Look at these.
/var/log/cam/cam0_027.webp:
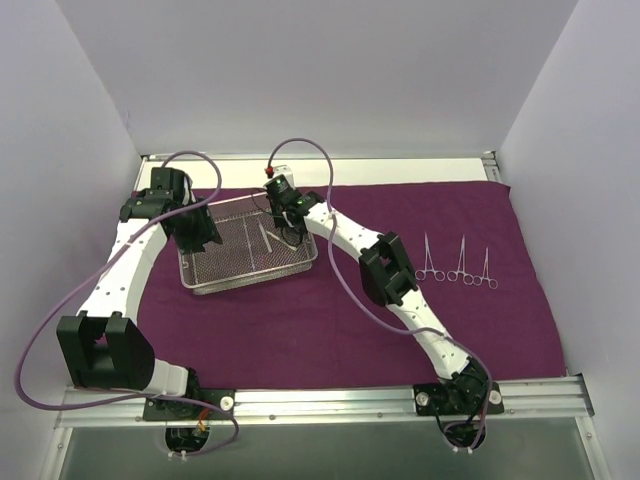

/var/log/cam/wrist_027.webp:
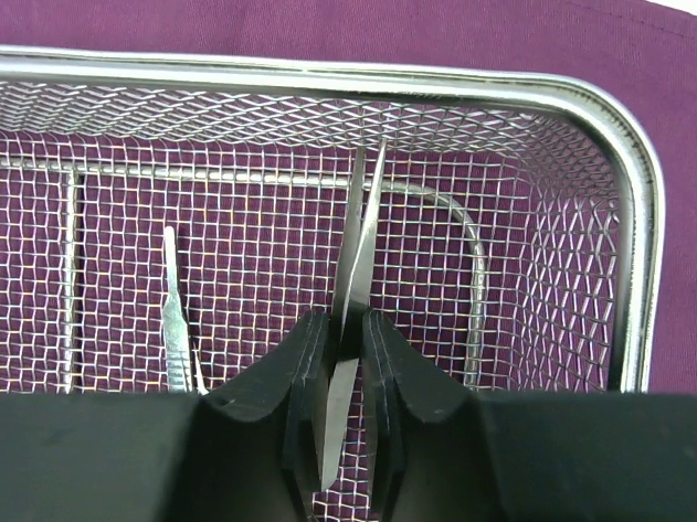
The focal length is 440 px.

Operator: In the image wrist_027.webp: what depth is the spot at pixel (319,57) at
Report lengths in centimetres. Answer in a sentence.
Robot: Looking through the camera, the spot at pixel (319,57) is about 14.9 cm away.
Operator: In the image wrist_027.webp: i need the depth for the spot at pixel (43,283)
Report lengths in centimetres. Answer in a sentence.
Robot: Along the camera's viewing axis, the spot at pixel (43,283) is 16.1 cm out.
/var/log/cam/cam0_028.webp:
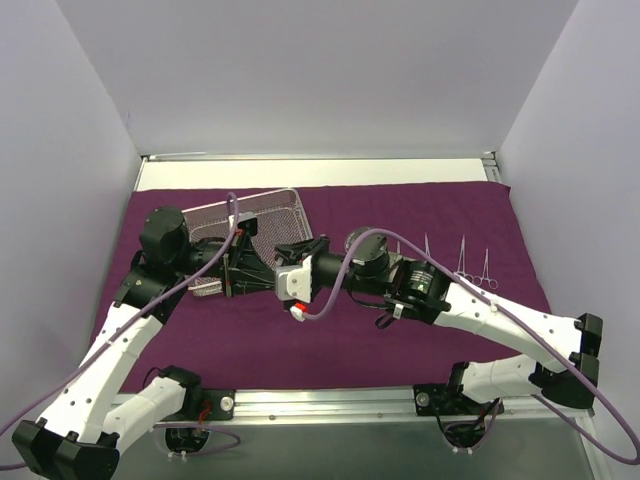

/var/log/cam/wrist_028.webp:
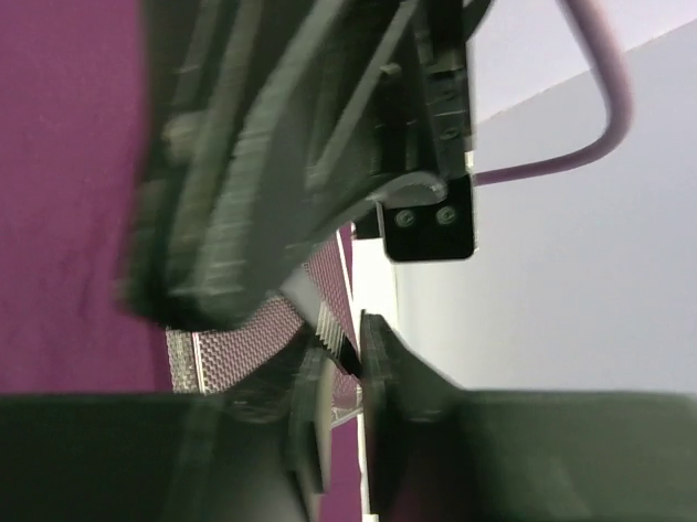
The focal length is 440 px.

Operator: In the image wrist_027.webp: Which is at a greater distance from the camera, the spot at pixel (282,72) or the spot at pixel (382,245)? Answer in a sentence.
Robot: Of the spot at pixel (282,72) and the spot at pixel (382,245), the camera is farther from the spot at pixel (382,245).
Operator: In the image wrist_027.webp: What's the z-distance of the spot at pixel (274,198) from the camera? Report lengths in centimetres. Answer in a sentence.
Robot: The photo places the spot at pixel (274,198) at a depth of 15.1 cm.
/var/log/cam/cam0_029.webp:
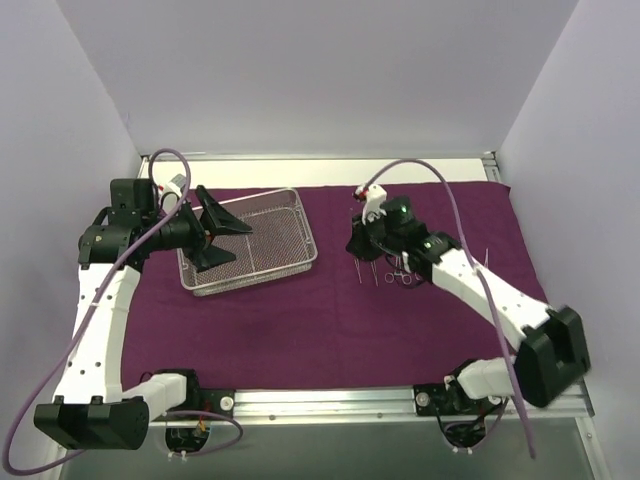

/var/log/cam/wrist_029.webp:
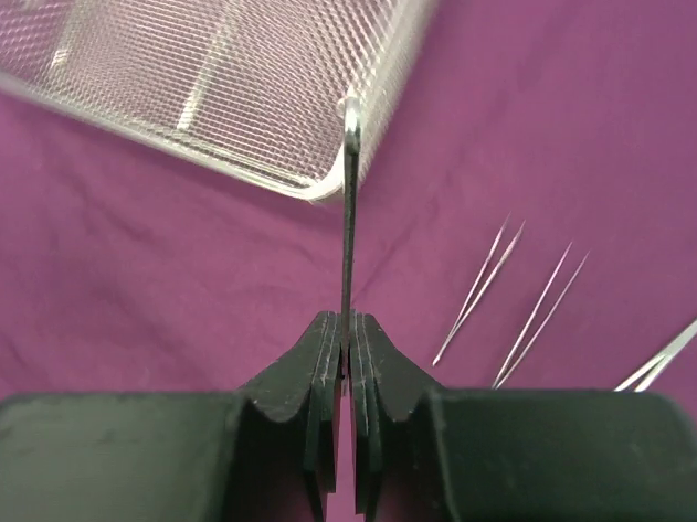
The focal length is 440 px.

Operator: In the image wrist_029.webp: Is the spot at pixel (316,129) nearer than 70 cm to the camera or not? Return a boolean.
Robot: True
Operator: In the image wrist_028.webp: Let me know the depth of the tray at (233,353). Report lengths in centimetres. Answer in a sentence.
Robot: The range from the camera to the tray at (233,353) is 51.0 cm.
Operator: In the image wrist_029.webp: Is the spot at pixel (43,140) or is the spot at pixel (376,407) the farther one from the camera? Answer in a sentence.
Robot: Given the spot at pixel (43,140) and the spot at pixel (376,407), the farther one from the lens is the spot at pixel (43,140).
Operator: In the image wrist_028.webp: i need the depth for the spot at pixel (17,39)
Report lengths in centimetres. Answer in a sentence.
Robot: Judging by eye, the spot at pixel (17,39) is 41.1 cm from the camera.
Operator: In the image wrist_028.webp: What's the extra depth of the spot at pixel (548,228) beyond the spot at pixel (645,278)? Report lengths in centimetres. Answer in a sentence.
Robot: The depth gap between the spot at pixel (645,278) and the farther spot at pixel (548,228) is 11.2 cm.
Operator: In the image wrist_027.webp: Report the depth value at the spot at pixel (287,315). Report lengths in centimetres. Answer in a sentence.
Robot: The range from the camera to the spot at pixel (287,315) is 15.3 cm.
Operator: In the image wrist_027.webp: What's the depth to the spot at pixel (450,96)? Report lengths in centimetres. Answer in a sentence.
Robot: The spot at pixel (450,96) is at a depth of 8.6 cm.
